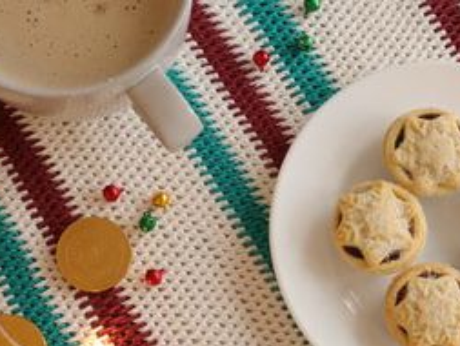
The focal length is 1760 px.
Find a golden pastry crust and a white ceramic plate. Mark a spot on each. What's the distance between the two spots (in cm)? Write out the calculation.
Golden pastry crust: at (379, 226), depth ≈ 85.6 cm
White ceramic plate: at (451, 237), depth ≈ 89.1 cm
Difference across the image ≈ 3.9 cm
Depth difference = 89.1 - 85.6 = 3.5 cm
Distance = √(difference across the image² + depth difference²) = √(3.9² + 3.5²) = 5.2 cm
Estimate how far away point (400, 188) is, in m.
0.874
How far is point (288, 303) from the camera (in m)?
0.871
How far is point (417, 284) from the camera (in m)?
0.862
